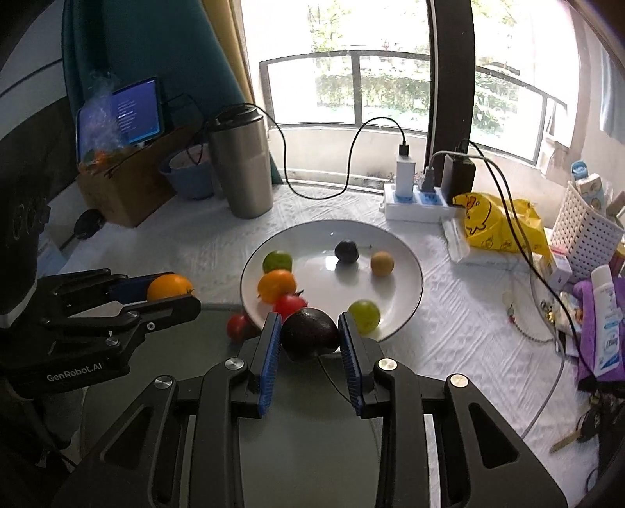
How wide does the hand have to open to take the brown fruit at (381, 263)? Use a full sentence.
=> Side to side, the width of the brown fruit at (381, 263) is about 1.0 inches.
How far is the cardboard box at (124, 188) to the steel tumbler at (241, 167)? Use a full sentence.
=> A string stretched from the cardboard box to the steel tumbler would measure 10.0 inches.
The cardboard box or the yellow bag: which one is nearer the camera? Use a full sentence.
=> Of the cardboard box and the yellow bag, the camera is closer to the yellow bag.
